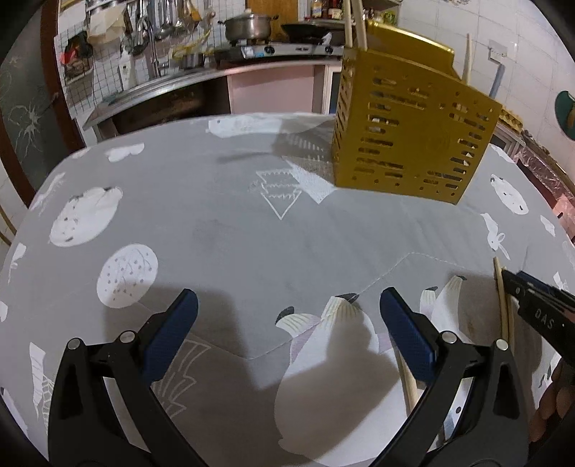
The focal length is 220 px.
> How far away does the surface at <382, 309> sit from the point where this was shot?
10.5 cm
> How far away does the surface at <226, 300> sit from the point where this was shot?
13.1 cm
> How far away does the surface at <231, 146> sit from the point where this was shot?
24.3 cm
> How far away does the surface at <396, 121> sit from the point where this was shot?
14.8 cm
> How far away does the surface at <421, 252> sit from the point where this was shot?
15.5 cm
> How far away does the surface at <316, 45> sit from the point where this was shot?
93.0 cm
